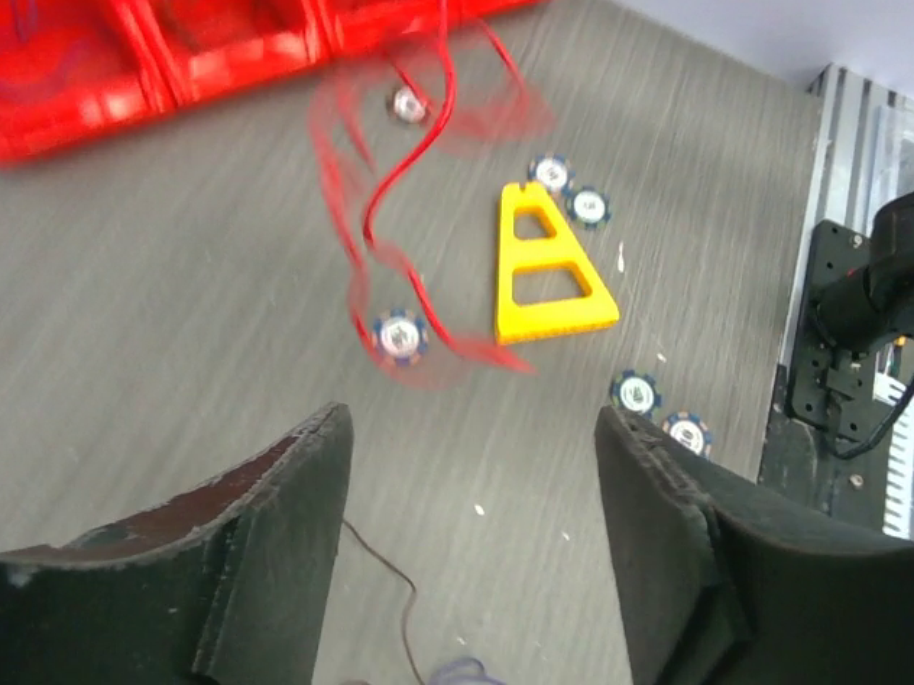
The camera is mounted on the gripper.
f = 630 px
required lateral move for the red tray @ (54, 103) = Left.
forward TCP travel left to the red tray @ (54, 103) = 304 mm.
